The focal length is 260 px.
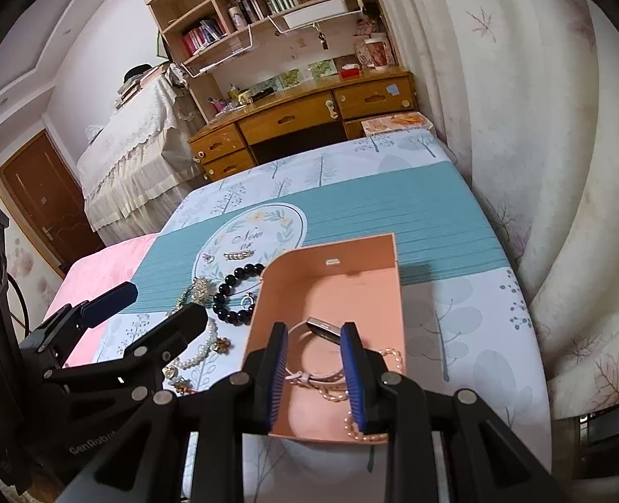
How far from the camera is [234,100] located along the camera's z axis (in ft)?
4.628

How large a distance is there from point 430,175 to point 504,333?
26.9cm

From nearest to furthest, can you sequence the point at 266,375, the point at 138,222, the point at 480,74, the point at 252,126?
1. the point at 266,375
2. the point at 480,74
3. the point at 252,126
4. the point at 138,222

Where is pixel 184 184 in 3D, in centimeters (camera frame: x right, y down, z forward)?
(-75.6, -40.9, 137.8)

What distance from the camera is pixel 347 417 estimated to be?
0.168 metres

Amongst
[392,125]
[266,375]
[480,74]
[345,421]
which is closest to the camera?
[266,375]

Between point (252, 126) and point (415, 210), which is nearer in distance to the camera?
point (415, 210)

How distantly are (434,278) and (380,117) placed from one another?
88.4 cm

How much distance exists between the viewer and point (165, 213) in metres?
1.524

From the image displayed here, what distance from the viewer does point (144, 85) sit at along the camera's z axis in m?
1.130

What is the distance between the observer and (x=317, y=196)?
41.7 centimetres

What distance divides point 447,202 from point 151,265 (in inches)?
22.25

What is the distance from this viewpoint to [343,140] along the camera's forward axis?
1124 mm

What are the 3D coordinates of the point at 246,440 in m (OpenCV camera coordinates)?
(-0.058, 0.170, 0.180)

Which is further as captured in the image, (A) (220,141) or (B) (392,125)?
(A) (220,141)

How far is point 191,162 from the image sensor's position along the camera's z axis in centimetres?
138.1

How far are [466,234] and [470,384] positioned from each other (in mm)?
171

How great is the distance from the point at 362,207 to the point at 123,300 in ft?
1.028

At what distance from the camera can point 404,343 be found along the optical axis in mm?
158

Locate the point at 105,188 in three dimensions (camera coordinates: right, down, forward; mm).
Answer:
(-1641, -532, 1523)

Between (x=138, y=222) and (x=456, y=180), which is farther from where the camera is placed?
(x=138, y=222)

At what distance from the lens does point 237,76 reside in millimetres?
1379

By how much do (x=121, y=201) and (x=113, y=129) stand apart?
0.577 meters
